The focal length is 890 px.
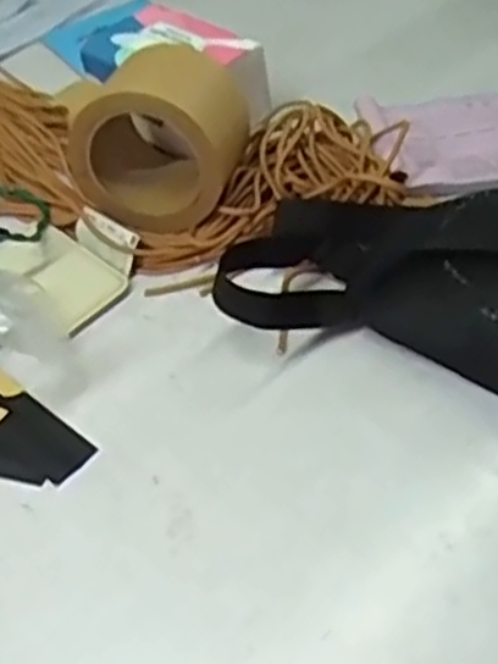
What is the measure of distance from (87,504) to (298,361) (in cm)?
14.5

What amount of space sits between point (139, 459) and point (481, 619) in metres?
0.198

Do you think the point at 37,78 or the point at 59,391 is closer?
the point at 59,391

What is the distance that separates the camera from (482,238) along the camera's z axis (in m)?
0.484

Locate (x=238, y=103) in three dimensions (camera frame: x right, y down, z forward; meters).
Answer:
(-0.007, -0.159, 0.607)

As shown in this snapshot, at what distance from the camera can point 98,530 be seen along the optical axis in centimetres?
47.3

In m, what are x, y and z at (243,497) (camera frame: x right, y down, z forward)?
(-0.002, 0.087, 0.475)

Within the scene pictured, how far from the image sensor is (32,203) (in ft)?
2.127

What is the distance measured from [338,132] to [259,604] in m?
0.338

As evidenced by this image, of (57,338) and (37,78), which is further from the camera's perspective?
(37,78)

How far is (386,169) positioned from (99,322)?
0.219 m

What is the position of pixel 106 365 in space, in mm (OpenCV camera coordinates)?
(-86, 20, 545)

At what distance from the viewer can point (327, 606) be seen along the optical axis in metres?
0.431

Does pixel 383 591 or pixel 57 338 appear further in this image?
pixel 57 338

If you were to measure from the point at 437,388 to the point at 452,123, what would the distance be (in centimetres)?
25.2

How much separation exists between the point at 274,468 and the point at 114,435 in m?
0.095

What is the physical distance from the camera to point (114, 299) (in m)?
0.581

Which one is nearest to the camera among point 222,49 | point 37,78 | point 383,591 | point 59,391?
point 383,591

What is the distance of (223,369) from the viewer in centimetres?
53.9

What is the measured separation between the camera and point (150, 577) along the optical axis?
0.452 m

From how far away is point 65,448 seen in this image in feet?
1.669

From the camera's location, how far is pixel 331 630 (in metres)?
0.422

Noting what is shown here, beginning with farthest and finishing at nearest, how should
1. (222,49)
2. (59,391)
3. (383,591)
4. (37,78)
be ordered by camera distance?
(37,78) → (222,49) → (59,391) → (383,591)
